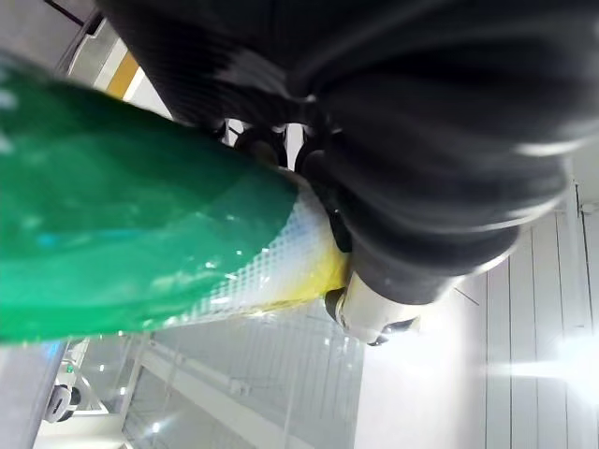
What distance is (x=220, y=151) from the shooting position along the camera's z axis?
6.4 centimetres

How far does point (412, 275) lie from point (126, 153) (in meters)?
0.07

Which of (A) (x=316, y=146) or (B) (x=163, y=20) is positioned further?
(A) (x=316, y=146)

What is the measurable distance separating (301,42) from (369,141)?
2.1 cm

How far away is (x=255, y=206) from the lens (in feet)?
0.21

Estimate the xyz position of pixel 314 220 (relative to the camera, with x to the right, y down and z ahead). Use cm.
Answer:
(0.2, -0.4, 7.8)

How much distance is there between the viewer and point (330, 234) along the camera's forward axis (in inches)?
3.29

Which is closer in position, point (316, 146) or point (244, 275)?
point (244, 275)

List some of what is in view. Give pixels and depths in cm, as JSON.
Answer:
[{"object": "green tube", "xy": [121, 243], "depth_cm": 4.6}]

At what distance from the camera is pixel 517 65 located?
3.8 cm

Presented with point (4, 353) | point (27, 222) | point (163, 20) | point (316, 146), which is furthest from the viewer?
point (4, 353)

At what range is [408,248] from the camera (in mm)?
65

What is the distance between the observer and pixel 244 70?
0.07m

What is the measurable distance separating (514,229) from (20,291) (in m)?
0.09

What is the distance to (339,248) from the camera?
3.46 inches

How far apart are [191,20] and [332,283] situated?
3.01 inches

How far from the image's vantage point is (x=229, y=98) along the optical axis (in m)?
0.08

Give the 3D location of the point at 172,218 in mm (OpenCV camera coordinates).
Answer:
(-25, -3, 52)
